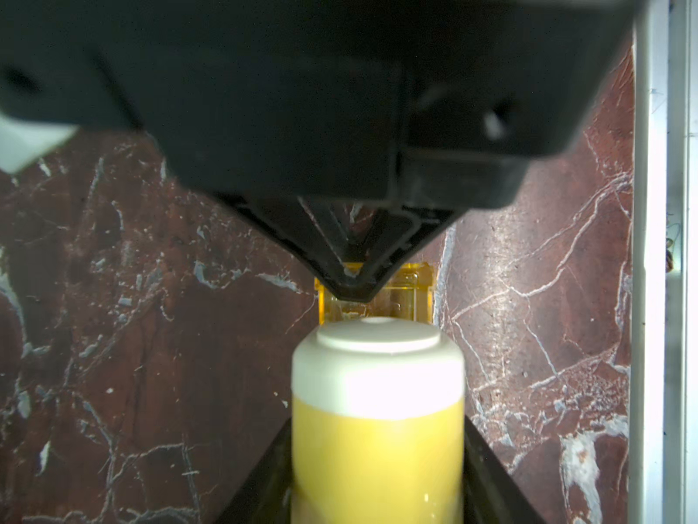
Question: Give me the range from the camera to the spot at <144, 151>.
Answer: The distance from the camera to the spot at <144, 151> is 0.168 meters.

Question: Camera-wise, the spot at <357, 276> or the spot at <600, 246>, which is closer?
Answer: Looking at the spot at <357, 276> and the spot at <600, 246>, what sits nearer the lens is the spot at <357, 276>.

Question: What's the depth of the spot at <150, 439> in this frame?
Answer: The camera sees the spot at <150, 439> at a depth of 0.163 meters.

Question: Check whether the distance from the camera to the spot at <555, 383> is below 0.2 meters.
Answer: Yes

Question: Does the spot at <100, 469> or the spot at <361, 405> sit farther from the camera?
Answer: Of the spot at <100, 469> and the spot at <361, 405>, the one sitting further away is the spot at <100, 469>.

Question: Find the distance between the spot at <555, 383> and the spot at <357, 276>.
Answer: As the crow flies, the spot at <555, 383> to the spot at <357, 276> is 0.112 meters.

